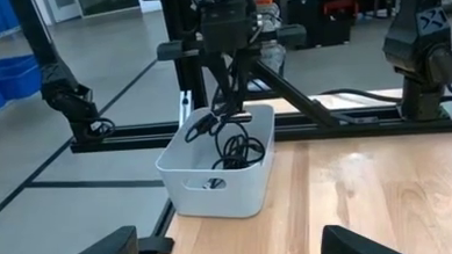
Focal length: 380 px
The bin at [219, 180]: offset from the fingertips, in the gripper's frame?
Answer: right by 0.024 meters, down by 0.119 meters, forward by 0.352 meters
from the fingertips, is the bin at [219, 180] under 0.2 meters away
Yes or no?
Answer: no
